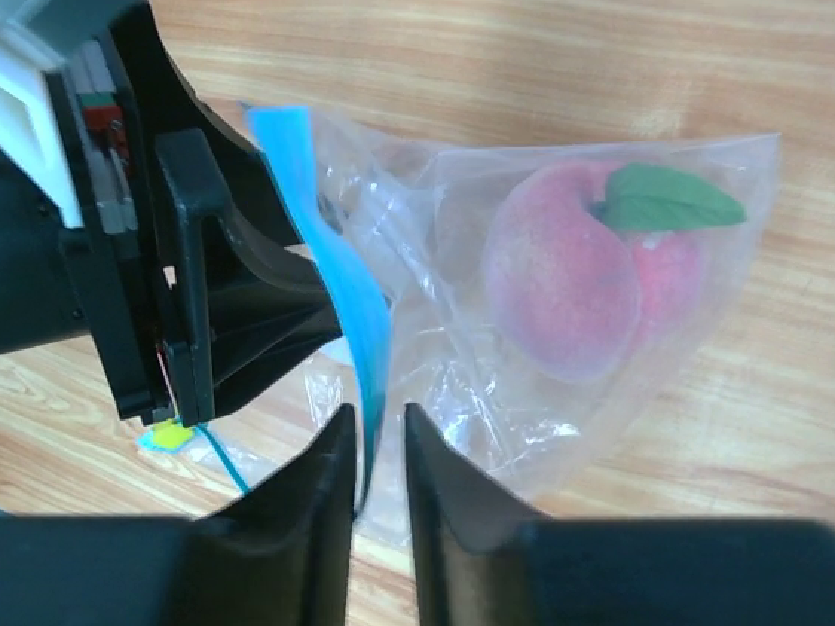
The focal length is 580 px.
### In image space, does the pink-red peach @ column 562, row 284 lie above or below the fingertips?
Above

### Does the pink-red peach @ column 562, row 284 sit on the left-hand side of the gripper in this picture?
Nope

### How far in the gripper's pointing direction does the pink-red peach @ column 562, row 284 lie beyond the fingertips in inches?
3.6 inches

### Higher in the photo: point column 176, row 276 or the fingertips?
Point column 176, row 276

